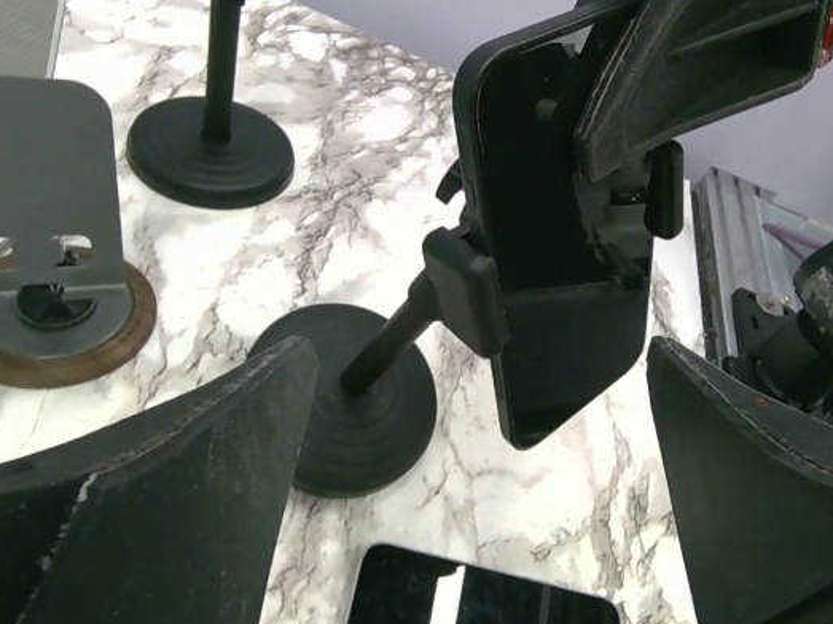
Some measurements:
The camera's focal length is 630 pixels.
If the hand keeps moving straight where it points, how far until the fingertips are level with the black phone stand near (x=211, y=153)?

about 26.5 cm

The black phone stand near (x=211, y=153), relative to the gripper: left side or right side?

left

